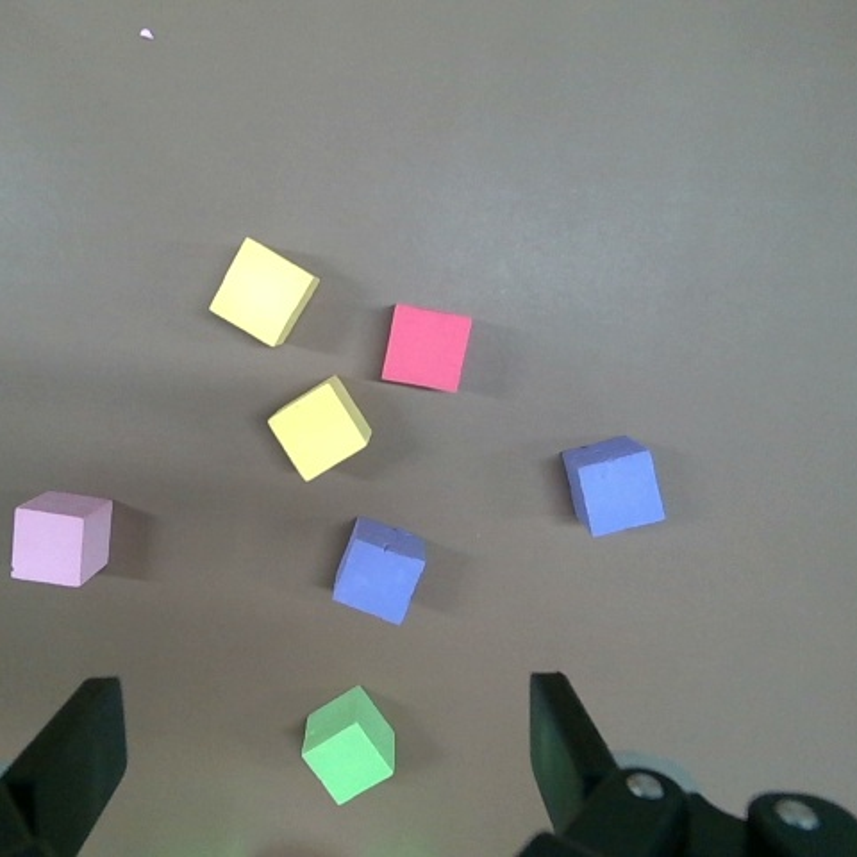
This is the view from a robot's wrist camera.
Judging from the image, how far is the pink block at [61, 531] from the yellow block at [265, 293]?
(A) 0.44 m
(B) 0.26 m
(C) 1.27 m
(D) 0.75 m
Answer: B
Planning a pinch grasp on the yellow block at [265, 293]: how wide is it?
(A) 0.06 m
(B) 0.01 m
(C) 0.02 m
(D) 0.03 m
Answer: A
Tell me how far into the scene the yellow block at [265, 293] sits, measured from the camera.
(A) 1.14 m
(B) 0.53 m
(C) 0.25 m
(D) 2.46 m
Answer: B
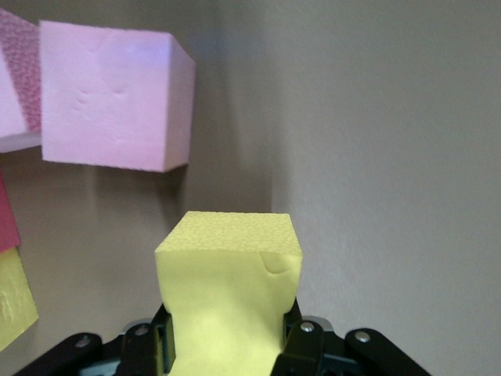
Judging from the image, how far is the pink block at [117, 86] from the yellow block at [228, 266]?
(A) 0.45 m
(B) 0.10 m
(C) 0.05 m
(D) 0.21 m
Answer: B
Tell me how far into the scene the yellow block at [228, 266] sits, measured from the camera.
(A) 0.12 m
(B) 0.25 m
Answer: A
